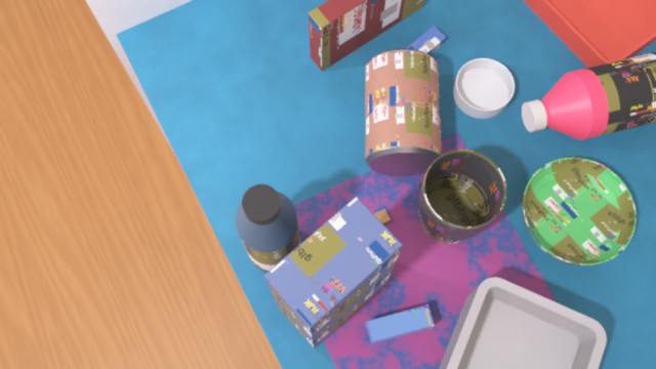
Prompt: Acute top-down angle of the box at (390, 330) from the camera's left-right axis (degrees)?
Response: 15

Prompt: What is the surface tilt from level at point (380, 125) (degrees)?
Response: 41

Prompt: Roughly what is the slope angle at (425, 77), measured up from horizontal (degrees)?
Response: 34

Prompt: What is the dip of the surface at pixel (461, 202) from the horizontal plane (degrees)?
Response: 0

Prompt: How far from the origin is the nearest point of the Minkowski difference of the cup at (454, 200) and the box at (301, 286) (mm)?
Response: 57

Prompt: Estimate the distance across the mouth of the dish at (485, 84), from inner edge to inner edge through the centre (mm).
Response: 59

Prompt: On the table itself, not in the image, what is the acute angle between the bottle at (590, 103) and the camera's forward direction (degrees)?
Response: 76

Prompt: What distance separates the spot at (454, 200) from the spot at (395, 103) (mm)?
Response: 121

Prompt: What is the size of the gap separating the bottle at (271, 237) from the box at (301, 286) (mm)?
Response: 20

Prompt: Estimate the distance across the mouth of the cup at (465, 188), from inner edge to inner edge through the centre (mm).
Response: 71

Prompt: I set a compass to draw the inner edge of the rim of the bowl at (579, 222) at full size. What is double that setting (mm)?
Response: 107

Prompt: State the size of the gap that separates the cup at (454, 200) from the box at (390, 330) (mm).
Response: 63

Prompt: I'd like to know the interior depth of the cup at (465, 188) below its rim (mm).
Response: 84

